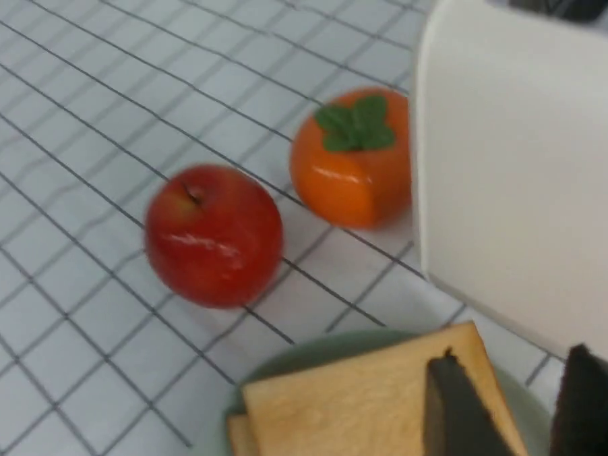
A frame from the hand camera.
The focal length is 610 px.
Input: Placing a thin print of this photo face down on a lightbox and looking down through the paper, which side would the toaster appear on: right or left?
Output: left
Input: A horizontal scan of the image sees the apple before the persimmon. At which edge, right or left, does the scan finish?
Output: right
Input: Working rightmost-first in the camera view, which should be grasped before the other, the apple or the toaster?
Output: the toaster
